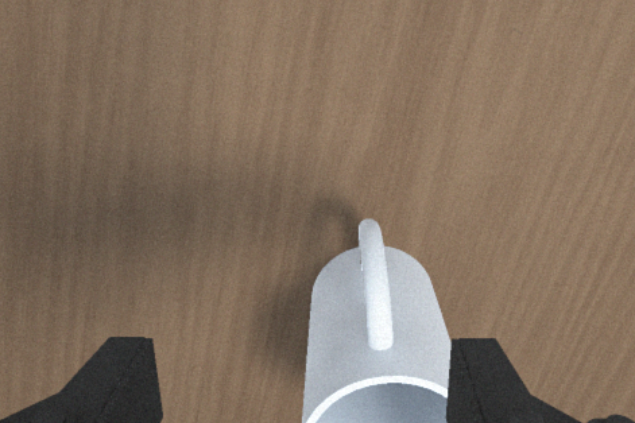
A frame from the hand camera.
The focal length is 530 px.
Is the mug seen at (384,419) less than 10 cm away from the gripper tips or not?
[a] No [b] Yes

[a]

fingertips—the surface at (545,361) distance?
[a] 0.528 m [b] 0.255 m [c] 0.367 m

[b]

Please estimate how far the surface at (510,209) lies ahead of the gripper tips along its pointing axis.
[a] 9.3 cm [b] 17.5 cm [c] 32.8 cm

[b]

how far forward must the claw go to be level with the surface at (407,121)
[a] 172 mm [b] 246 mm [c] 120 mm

[a]

